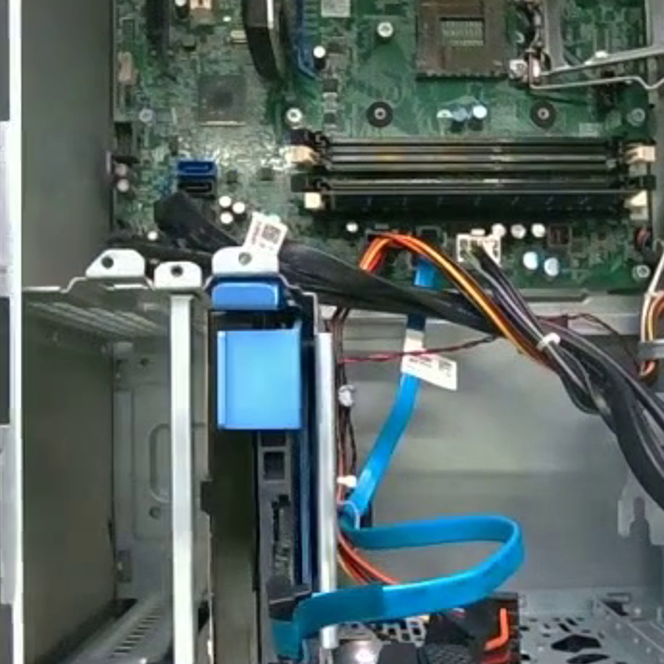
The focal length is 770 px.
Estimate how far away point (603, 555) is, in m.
0.361
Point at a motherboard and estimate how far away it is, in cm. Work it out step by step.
Pixel: (322, 70)
Edges: (116, 102), (651, 102)
Span in the image = 651 − 116 = 535 px
Physical span ≈ 24.3 cm
Depth = focal length × physical span ÷ span in the image = 770 × 24.3 ÷ 535 = 35.0 cm
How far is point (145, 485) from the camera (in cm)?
35.2
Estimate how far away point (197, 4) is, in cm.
33.0
